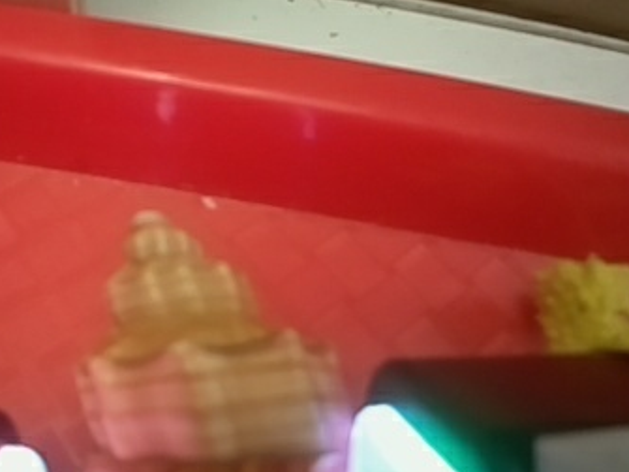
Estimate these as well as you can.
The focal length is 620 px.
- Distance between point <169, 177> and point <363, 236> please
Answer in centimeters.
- 3.0 cm.
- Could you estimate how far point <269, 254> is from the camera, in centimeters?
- 9.0 cm.
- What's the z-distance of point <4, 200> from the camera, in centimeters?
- 8.4 cm.
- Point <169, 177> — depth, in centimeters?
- 9.0 cm.
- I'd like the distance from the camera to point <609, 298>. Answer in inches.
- 3.4 in.
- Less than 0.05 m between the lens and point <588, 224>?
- No.
